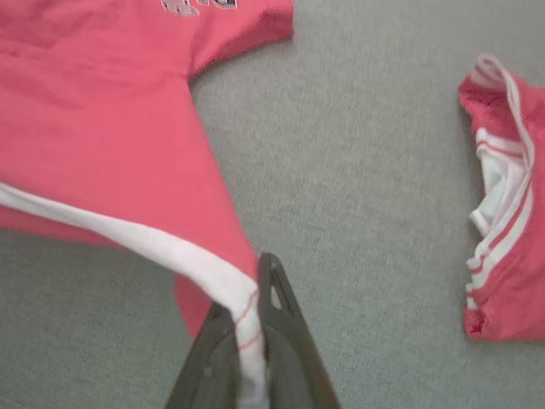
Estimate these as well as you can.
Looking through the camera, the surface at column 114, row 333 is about 7.6 in away.
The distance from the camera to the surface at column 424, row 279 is 8.6 in.
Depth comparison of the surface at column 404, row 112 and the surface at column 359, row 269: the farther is the surface at column 404, row 112.
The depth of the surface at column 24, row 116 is 8.0 in.
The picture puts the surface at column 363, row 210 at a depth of 9.1 in.
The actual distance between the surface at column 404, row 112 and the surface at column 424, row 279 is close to 4.8 in.
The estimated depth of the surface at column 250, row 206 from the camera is 8.8 in.
